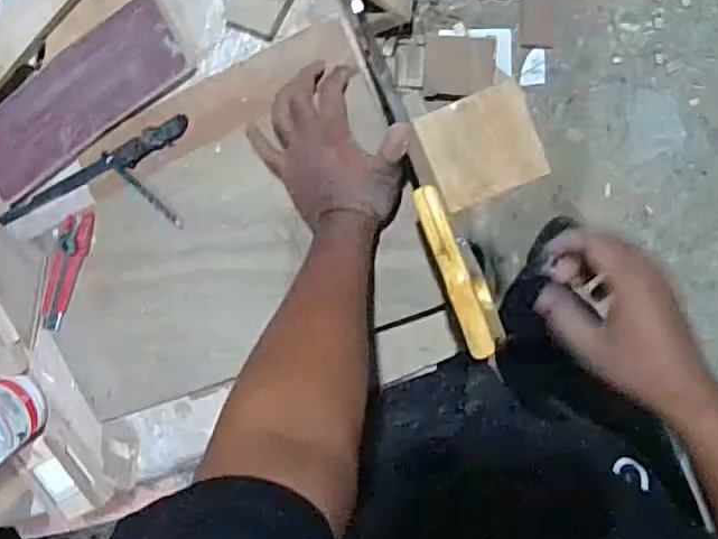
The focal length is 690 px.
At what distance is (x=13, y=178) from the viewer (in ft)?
2.284

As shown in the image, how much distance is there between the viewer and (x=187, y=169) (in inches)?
25.80

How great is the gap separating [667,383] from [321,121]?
1.165 feet

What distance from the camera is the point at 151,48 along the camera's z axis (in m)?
0.644

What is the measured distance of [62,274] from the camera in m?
0.714

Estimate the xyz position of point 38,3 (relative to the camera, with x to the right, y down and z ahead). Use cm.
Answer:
(-33.1, -27.1, 61.5)

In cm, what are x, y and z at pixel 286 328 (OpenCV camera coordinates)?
(-4.8, 3.9, 45.4)

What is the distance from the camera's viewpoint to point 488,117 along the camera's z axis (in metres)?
0.603

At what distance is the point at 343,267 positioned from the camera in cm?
51.4

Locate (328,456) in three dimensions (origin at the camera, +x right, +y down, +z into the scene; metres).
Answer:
(-0.018, 0.103, 0.370)

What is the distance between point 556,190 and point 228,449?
3.635 ft

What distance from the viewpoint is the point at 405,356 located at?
2.337ft

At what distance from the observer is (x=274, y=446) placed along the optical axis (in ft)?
1.217

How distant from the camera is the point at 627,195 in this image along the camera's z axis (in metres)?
1.294

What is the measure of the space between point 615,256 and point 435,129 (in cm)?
24.7
